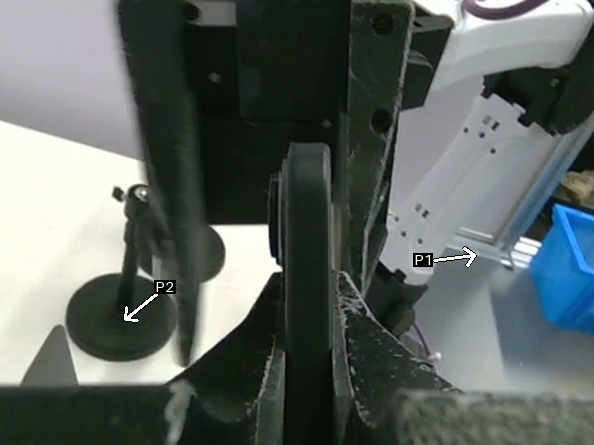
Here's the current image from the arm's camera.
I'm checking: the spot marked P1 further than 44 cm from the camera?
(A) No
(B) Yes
B
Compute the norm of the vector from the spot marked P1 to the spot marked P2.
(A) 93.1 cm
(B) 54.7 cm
B
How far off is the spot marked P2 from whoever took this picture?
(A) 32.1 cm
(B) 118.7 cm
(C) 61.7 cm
C
